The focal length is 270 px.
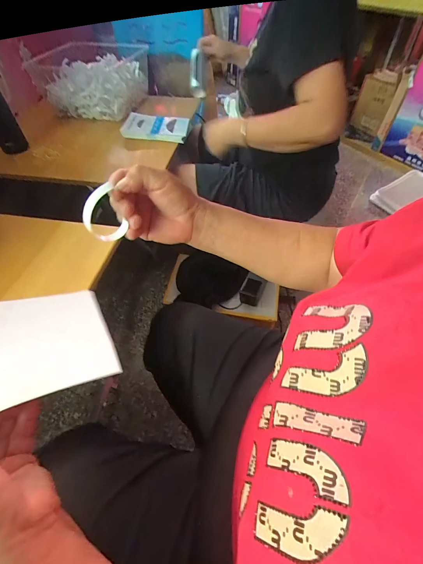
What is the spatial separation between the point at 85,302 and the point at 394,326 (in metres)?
0.334

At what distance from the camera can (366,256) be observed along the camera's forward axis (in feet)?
0.770

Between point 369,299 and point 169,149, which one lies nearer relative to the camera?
point 369,299

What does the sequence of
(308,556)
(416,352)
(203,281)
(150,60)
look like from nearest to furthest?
(308,556) < (416,352) < (203,281) < (150,60)

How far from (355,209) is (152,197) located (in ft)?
5.091

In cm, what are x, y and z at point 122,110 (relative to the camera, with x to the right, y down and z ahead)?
(-27.6, -52.9, 83.4)

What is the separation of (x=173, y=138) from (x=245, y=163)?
0.730ft

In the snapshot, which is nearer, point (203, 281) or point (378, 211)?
point (203, 281)

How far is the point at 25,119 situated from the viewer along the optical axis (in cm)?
89.9

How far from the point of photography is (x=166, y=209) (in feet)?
0.913

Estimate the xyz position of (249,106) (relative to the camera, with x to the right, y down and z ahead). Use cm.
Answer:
(9.1, -42.2, 64.8)

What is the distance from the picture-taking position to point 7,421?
0.749ft

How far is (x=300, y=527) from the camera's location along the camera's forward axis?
4.94 inches

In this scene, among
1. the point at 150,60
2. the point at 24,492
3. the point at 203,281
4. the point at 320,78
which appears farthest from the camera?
the point at 150,60

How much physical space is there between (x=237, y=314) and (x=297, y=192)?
1.559 ft

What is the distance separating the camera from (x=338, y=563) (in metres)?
0.107

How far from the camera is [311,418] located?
16.5cm

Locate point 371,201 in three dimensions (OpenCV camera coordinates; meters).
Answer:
(0.927, -0.469, 1.566)

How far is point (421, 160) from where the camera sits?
1.843m

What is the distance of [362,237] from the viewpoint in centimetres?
26.7

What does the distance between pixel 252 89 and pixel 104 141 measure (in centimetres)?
61.7

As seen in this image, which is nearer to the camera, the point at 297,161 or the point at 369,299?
the point at 369,299

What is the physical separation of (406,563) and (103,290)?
106.0 centimetres
